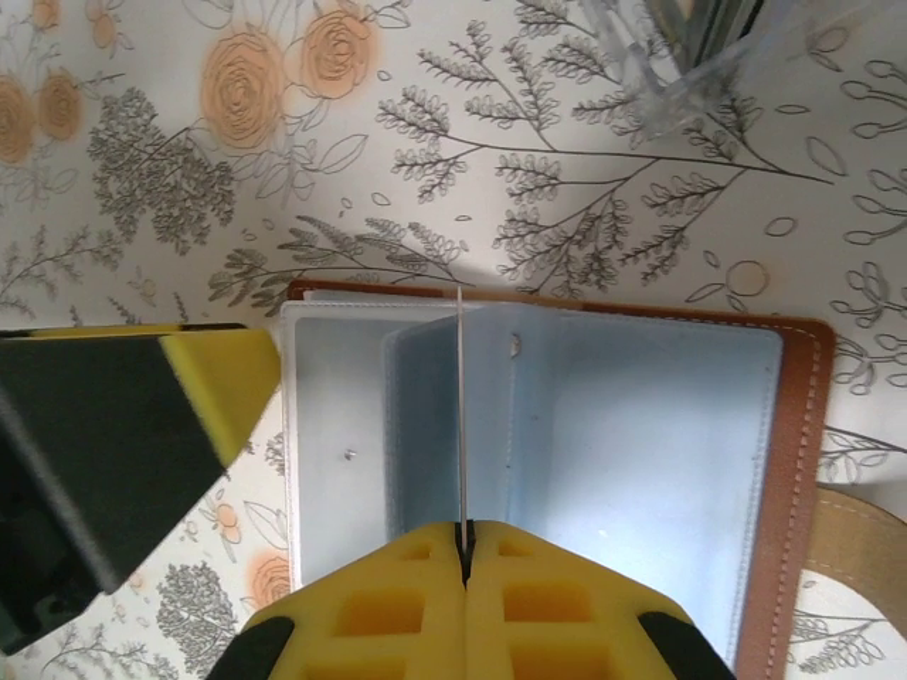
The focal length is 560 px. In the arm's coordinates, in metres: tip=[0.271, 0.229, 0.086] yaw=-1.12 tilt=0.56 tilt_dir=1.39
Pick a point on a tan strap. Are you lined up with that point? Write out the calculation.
Tan strap: pixel (849, 560)
Going straight down, the gripper lands at: (569, 443)
Gap right in the picture ~ 0.067 m
Gap up in the picture ~ -0.025 m
Picture right, in the arm's axes = (cos(yaw), sin(yaw)) = (cos(-1.12), sin(-1.12)) = (0.436, -0.900)
Picture up, in the arm's axes = (-sin(yaw), cos(yaw)) = (0.900, 0.436)
Move = gap right * picture right + gap up * picture up = 0.067 * (0.436, -0.900) + (-0.025) * (0.900, 0.436) = (0.007, -0.071) m
New position = tip + move = (0.271, 0.229) + (0.007, -0.071) = (0.278, 0.158) m
Distance to move = sqrt(0.007**2 + (-0.071)**2) = 0.071 m
Lined up (within 0.02 m)? 0.071 >= 0.02, so no
